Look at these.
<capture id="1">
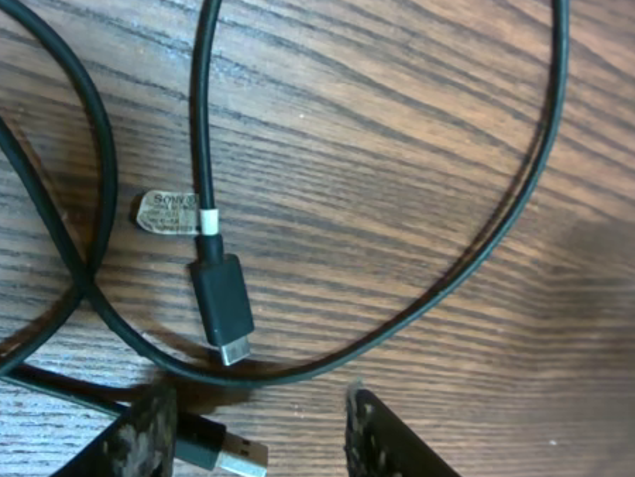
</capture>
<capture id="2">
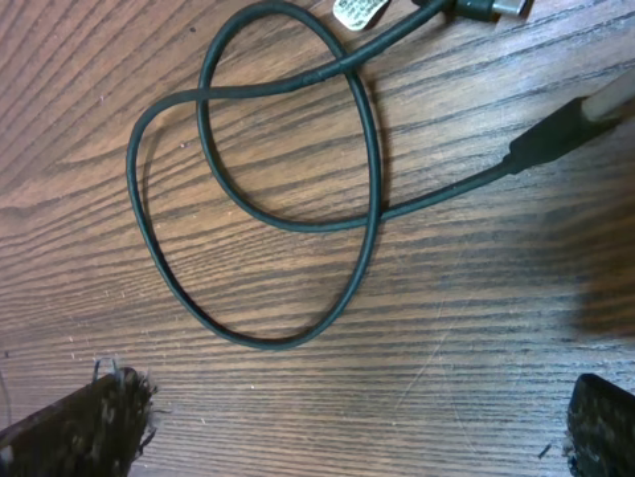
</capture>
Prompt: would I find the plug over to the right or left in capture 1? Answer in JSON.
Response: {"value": "left"}

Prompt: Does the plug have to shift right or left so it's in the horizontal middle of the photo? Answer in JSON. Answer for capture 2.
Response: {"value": "left"}

